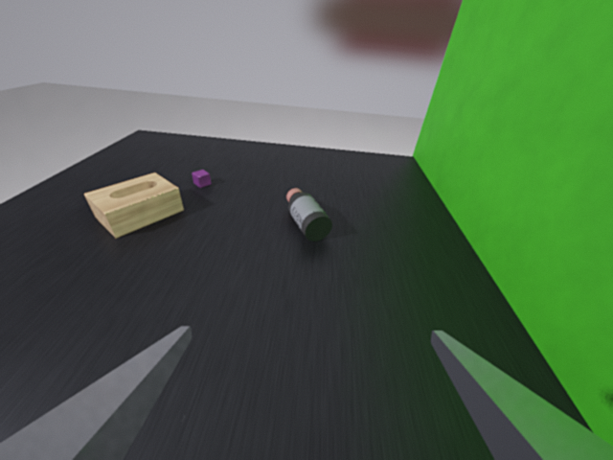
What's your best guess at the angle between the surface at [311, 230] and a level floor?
89°.
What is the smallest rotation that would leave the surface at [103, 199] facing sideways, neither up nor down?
90°.
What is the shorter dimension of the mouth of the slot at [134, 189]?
0.03 m.
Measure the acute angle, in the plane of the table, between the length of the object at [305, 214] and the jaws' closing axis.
66°.
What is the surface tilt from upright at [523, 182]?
0°.
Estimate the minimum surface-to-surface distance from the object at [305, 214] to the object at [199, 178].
0.17 m.
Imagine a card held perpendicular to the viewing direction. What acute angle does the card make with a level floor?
53°.
